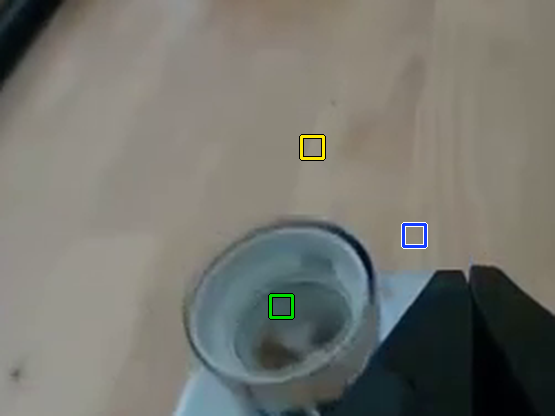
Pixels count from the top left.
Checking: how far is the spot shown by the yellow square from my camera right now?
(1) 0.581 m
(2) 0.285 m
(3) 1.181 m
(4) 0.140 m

2

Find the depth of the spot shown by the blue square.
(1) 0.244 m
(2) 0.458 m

1

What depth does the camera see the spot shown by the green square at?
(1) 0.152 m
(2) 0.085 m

1

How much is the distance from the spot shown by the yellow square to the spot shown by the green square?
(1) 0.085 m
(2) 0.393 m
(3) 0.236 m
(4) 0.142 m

4

